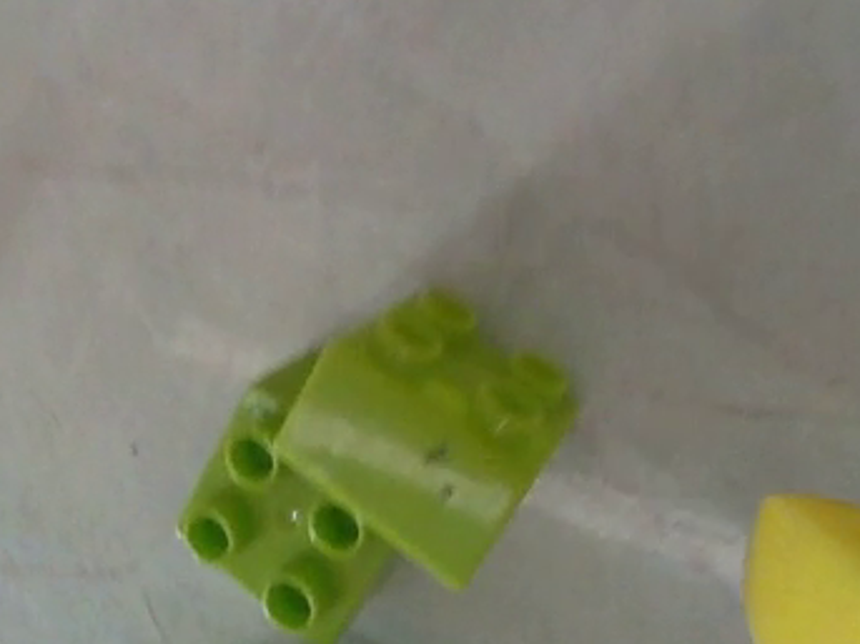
If a pan meant to centre the yellow-green lego at (254,522) went the right way but far too far, which edge of the view would the yellow-green lego at (254,522) drift toward, right or left?
right

Suppose the yellow-green lego at (254,522) gets flicked horizontally so it leaves the picture as soon as possible. Does it go right or left?
left

